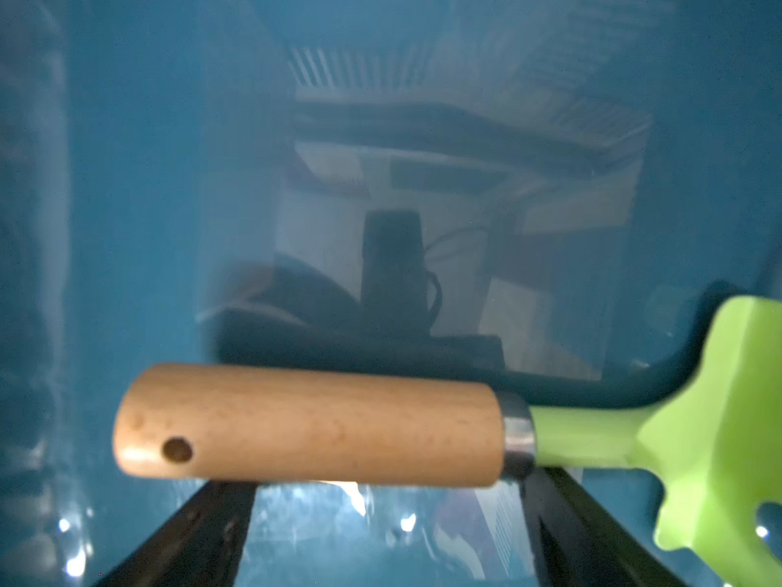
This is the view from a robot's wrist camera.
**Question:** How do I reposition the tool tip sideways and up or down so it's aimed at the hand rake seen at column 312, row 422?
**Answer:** 1.8 cm left; 3.2 cm up

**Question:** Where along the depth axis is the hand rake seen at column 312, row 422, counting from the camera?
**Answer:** about 7.2 cm

